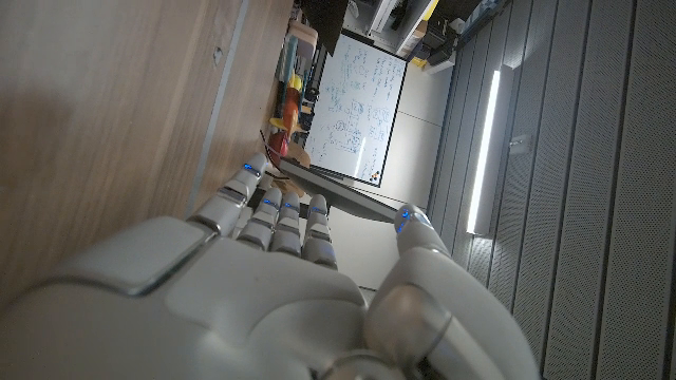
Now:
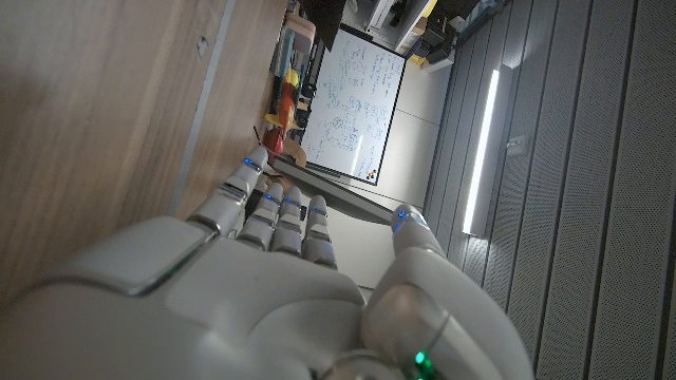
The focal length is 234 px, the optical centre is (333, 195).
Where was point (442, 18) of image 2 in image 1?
[442, 20]
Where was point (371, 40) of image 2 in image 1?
[372, 44]
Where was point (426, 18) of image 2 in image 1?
[426, 21]
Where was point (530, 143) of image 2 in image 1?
[533, 141]
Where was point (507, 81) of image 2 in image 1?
[508, 82]
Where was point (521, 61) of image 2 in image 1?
[522, 61]
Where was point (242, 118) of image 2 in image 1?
[250, 122]
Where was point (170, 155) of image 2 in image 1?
[190, 154]
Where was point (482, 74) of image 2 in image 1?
[483, 75]
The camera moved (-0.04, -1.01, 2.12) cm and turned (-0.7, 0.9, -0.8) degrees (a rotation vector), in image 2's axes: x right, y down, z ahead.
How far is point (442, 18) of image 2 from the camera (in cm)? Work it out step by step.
Same point in image 1: (442, 20)
Lens distortion: small, but non-square pixels can throw off triangulation
Depth ≈ 208.8 cm
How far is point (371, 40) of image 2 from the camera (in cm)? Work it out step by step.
Same point in image 1: (372, 44)
Lens distortion: small, but non-square pixels can throw off triangulation
Depth ≈ 211.6 cm
